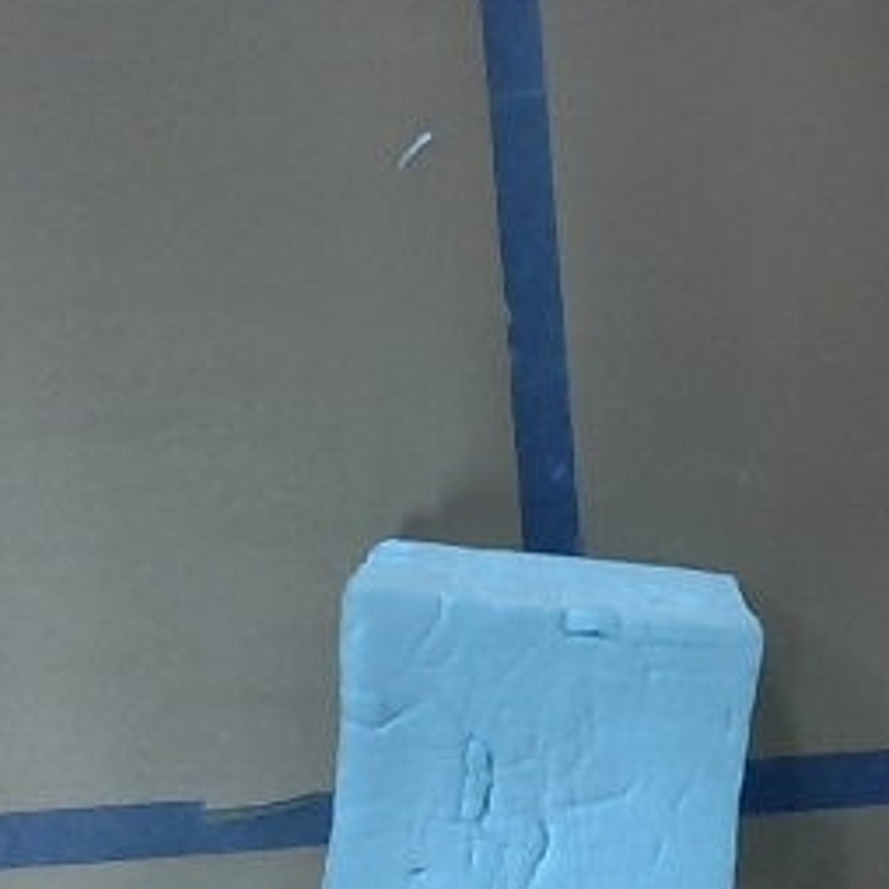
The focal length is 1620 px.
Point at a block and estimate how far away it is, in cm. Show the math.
Position in the image: (547, 715)
Edges: (338, 774), (736, 810)
Size in pixels = sqrt((736 - 338)^2 + (810 - 774)^2) = 400 px
Actual size ≈ 5.4 cm
Depth = focal length * actual size / size in pixels = 1620 * 5.4 / 400 = 21.9 cm
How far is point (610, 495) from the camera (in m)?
0.28
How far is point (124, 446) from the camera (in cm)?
27.8
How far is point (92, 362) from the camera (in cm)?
27.7
